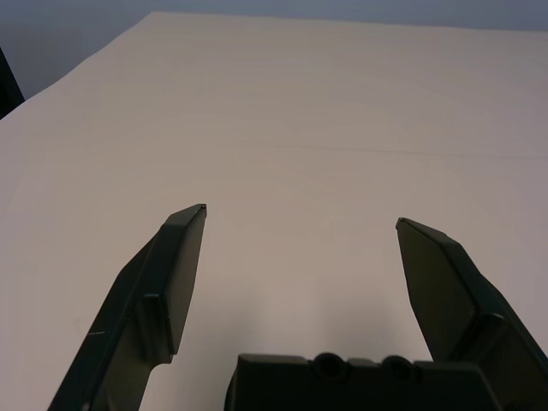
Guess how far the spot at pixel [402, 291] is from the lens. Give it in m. Somewhere near 0.195 m.
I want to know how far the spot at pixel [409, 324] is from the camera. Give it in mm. Roughly 180 mm.
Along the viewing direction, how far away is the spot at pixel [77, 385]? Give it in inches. Roughly 2.3 in.
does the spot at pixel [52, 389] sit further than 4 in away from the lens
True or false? true
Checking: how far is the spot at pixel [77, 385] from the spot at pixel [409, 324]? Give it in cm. It comes to 16.5 cm.
